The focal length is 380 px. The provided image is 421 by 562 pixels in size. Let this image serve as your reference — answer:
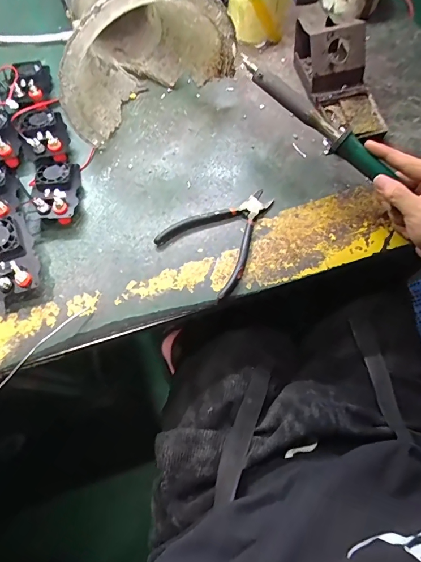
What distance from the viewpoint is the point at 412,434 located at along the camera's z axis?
0.462m

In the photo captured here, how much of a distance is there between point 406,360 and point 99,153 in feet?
1.608

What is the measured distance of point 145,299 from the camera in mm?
435

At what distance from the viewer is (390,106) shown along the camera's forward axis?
1.709 feet

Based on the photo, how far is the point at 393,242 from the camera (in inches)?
17.70

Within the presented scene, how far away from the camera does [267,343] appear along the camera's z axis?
1.669ft

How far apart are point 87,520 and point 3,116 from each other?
0.998 m

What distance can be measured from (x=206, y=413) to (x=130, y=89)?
443 mm

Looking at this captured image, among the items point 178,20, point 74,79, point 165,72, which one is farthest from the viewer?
point 165,72

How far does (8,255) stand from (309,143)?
0.394m

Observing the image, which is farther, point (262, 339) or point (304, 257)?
point (262, 339)

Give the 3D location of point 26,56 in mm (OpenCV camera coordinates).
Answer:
(-264, -321, 544)

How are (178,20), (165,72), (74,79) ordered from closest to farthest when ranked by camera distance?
1. (74,79)
2. (178,20)
3. (165,72)

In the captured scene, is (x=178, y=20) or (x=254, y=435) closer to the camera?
(x=254, y=435)

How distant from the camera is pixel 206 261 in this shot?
449mm

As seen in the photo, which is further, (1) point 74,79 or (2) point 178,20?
(2) point 178,20

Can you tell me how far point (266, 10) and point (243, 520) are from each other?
1.988 ft

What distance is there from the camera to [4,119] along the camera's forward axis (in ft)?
1.633

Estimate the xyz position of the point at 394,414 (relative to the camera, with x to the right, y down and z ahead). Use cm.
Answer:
(22.5, 16.3, 46.5)

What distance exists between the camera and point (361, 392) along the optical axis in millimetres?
480

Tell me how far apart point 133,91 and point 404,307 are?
47.4 cm

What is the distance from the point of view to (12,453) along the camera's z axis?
97.0 centimetres

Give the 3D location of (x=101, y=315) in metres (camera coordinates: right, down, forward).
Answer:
(-0.124, 0.039, 0.430)
